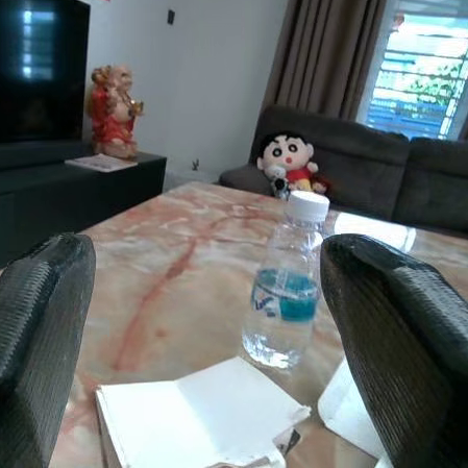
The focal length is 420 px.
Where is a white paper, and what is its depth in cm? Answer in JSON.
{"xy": [223, 415], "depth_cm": 24.2}
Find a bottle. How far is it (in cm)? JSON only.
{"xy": [276, 331], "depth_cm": 31.5}
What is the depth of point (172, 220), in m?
0.66
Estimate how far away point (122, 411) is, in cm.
24.6
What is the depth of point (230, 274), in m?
0.49
